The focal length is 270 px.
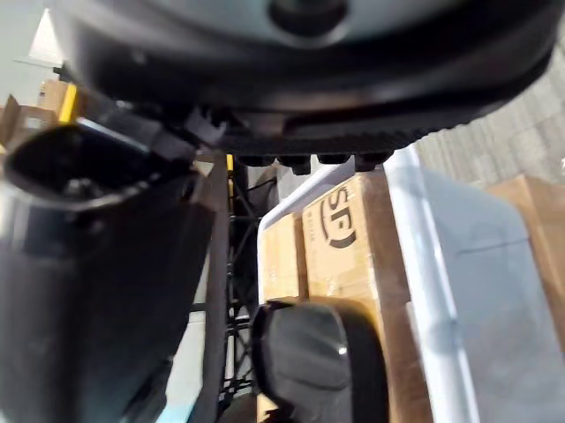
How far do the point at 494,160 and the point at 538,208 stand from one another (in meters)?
0.242

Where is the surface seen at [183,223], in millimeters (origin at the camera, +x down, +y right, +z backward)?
(2, -27, -66)

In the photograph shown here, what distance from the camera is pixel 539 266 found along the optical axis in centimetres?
41.6

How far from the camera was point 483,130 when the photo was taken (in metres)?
0.662

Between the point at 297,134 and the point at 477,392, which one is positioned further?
the point at 477,392

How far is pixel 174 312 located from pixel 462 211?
34.5cm

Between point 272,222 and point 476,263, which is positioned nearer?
point 476,263

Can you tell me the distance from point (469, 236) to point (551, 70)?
1.719ft

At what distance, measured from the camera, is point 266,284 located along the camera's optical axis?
0.510m

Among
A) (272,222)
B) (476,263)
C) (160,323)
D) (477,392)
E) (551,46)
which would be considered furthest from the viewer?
(272,222)

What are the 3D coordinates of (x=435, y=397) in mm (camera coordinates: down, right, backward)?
(146, 117, -214)

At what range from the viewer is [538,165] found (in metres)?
0.563

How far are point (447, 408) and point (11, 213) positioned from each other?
28.4cm

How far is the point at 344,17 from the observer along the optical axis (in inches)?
1.59

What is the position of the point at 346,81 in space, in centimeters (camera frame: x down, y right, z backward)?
(-2.4, 1.0, -4.8)

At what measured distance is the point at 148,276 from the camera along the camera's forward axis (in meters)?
0.061

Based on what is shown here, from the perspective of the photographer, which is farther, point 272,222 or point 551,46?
point 272,222

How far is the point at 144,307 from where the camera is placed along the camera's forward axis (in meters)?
0.063

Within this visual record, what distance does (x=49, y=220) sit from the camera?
0.143 ft

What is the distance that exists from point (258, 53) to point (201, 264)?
5.7 cm

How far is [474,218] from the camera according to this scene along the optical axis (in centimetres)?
33.8

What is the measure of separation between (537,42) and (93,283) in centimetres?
8.8

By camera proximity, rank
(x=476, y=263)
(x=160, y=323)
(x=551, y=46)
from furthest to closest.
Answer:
(x=476, y=263) > (x=160, y=323) > (x=551, y=46)
